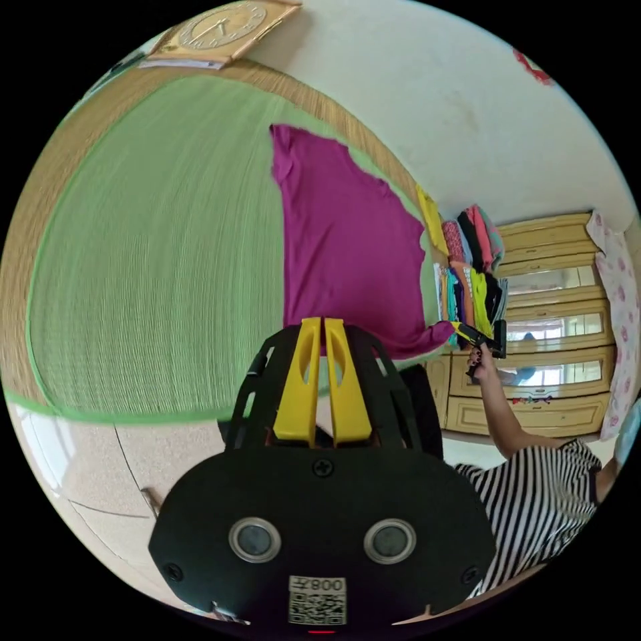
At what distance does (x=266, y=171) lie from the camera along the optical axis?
0.247 meters

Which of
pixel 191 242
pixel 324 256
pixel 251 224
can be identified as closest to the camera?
pixel 191 242

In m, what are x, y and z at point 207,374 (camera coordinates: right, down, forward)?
(-0.132, 0.055, 0.188)

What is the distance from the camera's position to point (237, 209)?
222 mm

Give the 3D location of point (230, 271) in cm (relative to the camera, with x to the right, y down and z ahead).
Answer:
(-11.7, -6.9, 21.5)

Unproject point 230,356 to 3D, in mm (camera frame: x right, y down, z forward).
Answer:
(-109, 36, 207)

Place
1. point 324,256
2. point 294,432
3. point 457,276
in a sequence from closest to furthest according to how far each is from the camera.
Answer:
point 294,432, point 324,256, point 457,276

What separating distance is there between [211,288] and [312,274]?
155 mm

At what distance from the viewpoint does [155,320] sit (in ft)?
0.510

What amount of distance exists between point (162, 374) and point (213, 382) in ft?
0.198

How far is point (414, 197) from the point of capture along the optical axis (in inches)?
27.84

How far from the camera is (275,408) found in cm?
6.9

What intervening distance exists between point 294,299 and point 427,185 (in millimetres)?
1130

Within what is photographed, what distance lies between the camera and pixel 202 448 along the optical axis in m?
0.564

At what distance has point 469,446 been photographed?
1067mm

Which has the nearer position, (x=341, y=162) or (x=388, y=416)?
(x=388, y=416)

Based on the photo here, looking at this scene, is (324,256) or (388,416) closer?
(388,416)

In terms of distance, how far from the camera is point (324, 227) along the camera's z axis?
0.314 metres

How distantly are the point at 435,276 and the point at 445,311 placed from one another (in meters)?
0.161

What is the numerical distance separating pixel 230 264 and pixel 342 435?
23.1cm

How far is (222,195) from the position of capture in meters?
0.206

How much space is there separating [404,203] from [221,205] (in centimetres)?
69.7

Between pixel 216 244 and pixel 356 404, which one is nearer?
pixel 356 404
